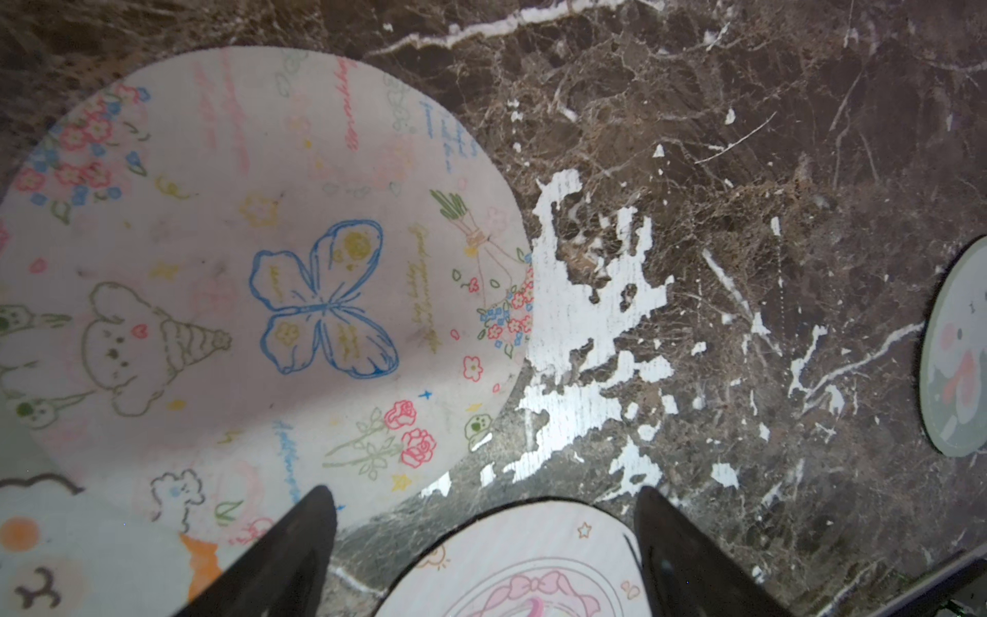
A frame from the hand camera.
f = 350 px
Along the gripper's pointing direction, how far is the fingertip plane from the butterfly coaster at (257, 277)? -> 0.053 m
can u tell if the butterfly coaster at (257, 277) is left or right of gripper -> left
